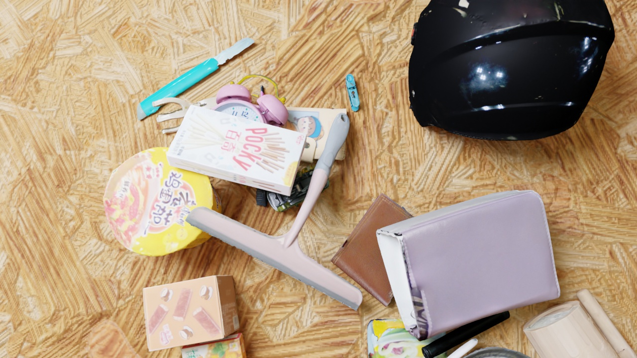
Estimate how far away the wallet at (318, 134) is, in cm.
67.7
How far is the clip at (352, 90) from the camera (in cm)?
68.8
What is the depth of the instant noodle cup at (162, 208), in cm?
61.9
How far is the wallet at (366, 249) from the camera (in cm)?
63.4
